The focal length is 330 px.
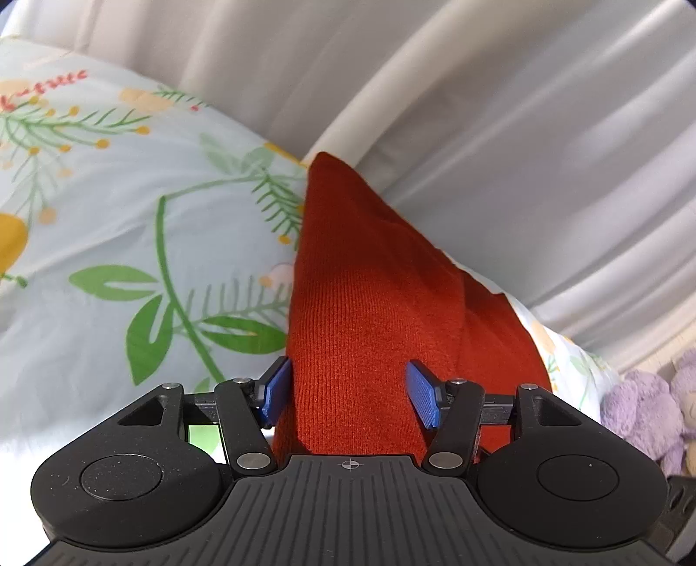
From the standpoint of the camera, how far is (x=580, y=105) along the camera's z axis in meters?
0.280

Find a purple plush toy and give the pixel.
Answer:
(640,409)

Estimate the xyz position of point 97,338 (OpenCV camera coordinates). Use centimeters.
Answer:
(-13.2, 2.5, 13.0)

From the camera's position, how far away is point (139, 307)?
0.155m

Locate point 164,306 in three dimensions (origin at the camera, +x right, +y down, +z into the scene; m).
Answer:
(-0.107, 0.009, 0.165)

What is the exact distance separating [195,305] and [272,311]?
51 mm

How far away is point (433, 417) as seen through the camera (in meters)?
0.102

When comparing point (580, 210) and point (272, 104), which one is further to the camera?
point (580, 210)

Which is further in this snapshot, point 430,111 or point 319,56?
point 430,111

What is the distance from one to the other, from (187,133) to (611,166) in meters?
0.520

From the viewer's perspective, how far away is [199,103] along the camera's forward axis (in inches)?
11.51

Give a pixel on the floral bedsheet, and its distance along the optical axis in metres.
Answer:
[130, 217], 0.178 metres

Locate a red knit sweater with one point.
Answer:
[370,283]

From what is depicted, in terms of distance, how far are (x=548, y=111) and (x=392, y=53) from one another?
0.197 meters

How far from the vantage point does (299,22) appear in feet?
0.812

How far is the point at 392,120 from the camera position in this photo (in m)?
0.316

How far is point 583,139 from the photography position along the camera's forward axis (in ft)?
1.029

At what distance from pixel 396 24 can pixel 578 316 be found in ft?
1.959

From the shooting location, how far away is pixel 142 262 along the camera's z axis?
169 mm
